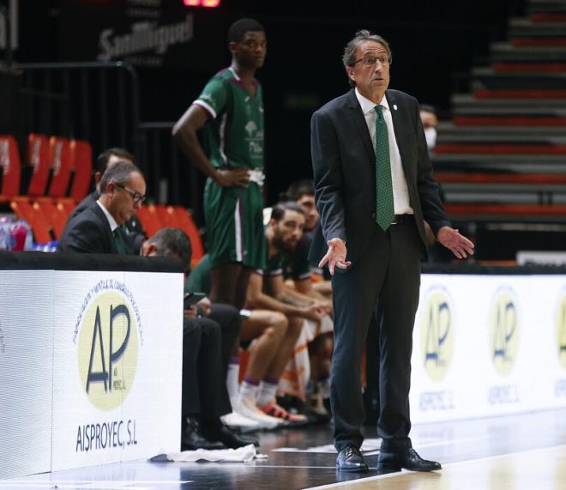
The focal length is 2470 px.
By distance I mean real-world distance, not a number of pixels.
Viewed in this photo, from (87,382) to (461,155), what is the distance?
24167 mm

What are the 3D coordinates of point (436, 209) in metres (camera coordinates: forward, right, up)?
(10.41, 0.64, 0.15)

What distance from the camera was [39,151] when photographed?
21234 millimetres

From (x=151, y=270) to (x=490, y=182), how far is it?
22.4 meters

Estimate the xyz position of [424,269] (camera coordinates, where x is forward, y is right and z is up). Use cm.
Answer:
(1416, 81, -14)

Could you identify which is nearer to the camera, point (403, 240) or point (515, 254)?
point (403, 240)

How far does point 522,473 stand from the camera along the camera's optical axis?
987 centimetres

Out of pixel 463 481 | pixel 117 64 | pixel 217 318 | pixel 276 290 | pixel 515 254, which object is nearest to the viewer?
pixel 463 481

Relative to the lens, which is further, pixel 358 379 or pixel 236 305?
pixel 236 305

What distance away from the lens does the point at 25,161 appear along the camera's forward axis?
20922mm

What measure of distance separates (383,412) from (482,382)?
5.21m

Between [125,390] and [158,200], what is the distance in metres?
16.2

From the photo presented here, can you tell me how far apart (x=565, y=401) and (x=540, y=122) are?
57.2 ft

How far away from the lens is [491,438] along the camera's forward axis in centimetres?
1291

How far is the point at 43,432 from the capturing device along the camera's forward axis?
31.1ft

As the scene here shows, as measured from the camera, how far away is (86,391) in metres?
10.0

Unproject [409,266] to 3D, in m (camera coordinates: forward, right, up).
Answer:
(10.23, 0.52, -0.09)

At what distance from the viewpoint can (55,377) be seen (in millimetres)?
9633

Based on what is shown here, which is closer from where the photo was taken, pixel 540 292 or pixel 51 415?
pixel 51 415

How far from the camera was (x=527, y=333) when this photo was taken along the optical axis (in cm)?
1616

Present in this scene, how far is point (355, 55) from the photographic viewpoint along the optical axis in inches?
401

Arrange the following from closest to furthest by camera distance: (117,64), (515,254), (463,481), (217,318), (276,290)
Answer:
(463,481) < (217,318) < (276,290) < (117,64) < (515,254)

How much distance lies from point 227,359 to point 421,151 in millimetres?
2601
